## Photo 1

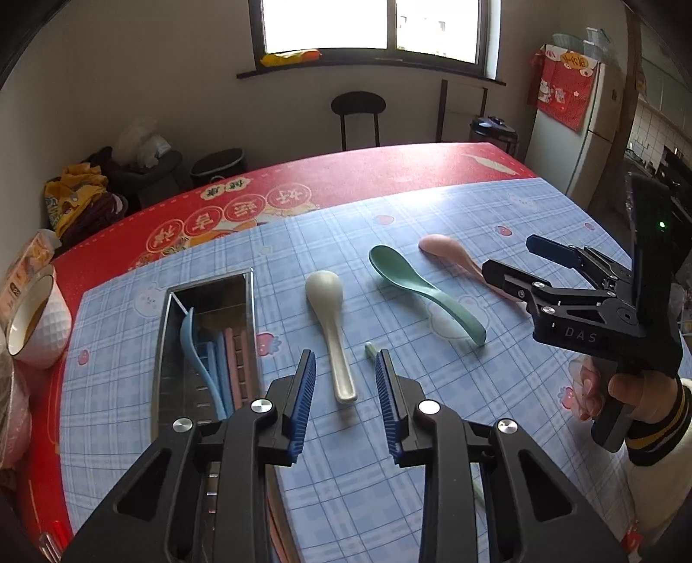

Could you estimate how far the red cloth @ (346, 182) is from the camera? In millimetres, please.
424

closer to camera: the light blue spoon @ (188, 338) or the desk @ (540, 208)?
light blue spoon

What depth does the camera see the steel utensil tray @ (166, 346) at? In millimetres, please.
192

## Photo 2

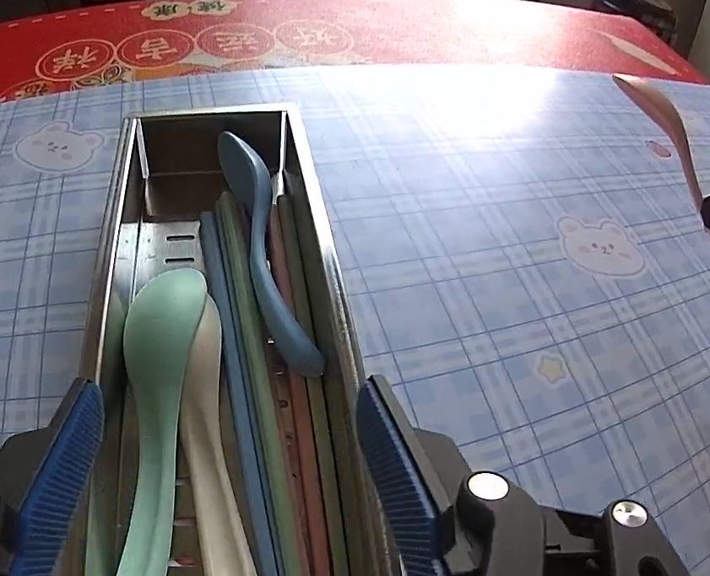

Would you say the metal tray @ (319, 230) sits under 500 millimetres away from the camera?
yep

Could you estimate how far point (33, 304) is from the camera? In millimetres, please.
211

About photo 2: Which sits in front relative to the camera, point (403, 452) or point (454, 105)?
point (403, 452)

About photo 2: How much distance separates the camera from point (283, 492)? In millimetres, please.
177

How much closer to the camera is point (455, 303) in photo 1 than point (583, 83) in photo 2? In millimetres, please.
234

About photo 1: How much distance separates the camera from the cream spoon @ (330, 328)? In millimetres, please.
233

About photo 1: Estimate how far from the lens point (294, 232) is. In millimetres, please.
337

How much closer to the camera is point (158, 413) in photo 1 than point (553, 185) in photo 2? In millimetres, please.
186

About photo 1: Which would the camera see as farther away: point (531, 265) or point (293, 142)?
point (293, 142)

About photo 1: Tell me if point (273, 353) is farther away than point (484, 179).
nope

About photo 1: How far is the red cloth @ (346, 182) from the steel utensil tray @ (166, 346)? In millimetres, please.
362

